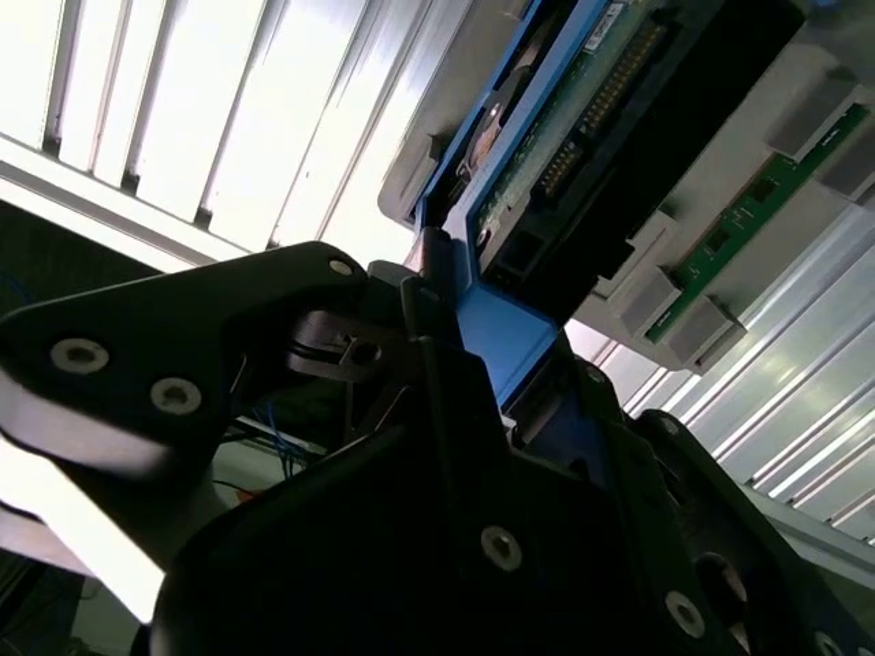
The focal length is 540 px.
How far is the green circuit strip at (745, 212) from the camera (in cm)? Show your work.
Real size ≈ 1.9 cm
Edge pixels: (733, 201), (761, 227)
Size in the image = √((761 − 733)² + (227 − 201)²) = 38 px
Depth = focal length × real size / size in the image = 540 × 1.9 / 38 = 27.0 cm
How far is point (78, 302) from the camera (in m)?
0.074
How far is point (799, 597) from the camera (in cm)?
8.6
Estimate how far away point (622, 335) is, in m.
0.309
